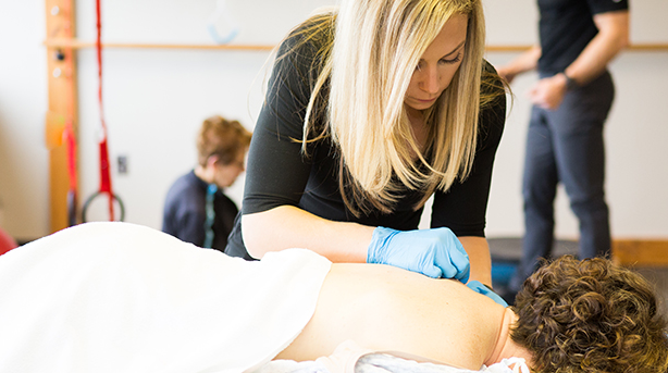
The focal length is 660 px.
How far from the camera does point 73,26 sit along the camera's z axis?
10.7 ft

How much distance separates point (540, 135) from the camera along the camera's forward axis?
2.61 metres

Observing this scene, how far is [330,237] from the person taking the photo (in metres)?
1.20

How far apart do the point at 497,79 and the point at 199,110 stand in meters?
2.35

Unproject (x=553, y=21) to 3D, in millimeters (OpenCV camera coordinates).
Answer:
(817, -617, 2495)

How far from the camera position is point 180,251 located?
3.57ft

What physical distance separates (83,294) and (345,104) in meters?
0.52

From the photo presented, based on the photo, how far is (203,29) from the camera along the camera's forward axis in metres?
3.33

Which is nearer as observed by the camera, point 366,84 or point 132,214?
point 366,84

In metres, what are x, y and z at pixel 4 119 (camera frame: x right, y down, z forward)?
(-1.69, -0.35, 3.30)

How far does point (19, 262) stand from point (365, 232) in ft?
1.92

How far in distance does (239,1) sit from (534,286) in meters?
2.54

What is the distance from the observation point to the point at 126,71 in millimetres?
3338

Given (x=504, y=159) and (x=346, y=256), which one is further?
(x=504, y=159)

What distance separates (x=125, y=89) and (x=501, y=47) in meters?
1.92

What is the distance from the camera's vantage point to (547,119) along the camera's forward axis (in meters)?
2.54

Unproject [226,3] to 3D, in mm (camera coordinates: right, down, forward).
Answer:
(-542, -923, 3303)

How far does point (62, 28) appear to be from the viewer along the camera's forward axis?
325 cm

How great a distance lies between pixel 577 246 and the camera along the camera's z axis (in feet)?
10.9

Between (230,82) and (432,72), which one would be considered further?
(230,82)

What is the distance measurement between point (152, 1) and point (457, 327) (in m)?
2.78
